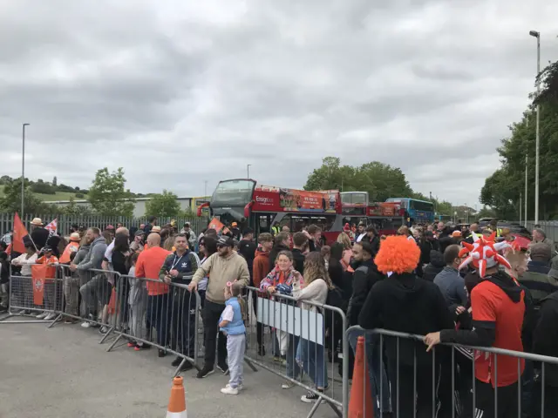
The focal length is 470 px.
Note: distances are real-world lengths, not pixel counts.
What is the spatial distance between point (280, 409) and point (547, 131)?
2933 centimetres

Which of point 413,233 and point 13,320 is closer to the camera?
point 13,320

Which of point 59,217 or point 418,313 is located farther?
point 59,217

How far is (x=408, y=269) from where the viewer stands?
3.77 m

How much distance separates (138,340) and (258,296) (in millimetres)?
2410

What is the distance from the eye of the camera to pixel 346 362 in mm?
4484

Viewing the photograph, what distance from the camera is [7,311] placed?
10.5 meters

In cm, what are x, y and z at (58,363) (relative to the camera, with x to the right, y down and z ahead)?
(-310, 218, 667)

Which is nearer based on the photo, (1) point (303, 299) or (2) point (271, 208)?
(1) point (303, 299)

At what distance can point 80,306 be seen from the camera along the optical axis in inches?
357

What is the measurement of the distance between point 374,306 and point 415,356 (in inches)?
19.6

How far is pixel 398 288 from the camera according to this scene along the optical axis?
3.72 m

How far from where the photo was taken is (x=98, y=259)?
8789 millimetres

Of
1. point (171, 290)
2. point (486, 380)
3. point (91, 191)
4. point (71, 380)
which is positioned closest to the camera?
point (486, 380)

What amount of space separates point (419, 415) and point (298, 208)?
20.2 metres

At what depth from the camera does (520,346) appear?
137 inches

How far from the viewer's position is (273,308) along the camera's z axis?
5777 mm

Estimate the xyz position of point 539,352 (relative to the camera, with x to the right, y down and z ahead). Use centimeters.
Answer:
(190, 105, 345)

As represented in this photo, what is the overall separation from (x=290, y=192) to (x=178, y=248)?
651 inches

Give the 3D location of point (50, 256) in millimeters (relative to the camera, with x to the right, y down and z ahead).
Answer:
(-4893, 1016, 10125)

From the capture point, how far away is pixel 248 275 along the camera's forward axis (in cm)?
626

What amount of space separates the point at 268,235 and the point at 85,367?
10.9ft

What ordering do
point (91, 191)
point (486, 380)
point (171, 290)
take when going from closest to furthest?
1. point (486, 380)
2. point (171, 290)
3. point (91, 191)
